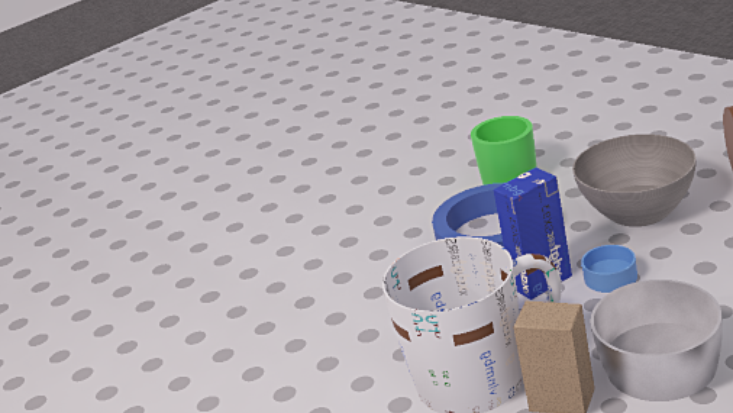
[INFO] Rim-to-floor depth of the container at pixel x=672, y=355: 1.3 inches
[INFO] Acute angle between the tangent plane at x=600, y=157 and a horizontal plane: 74 degrees
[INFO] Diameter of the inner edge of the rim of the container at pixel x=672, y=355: 3.2 inches
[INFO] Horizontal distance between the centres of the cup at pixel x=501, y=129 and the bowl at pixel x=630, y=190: 5.3 inches
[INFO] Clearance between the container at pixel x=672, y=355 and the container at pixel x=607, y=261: 2.2 inches
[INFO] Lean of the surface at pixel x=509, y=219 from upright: 1 degree
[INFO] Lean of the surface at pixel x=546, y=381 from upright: 0 degrees
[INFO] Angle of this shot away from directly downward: 62 degrees
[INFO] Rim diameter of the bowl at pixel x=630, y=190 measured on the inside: 3.9 inches
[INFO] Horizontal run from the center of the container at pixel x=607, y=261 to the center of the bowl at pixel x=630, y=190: 4.0 inches
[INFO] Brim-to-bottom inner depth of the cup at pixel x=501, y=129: 2.1 inches
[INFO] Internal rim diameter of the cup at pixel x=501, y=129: 1.9 inches
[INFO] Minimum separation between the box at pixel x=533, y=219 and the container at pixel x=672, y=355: 3.4 inches
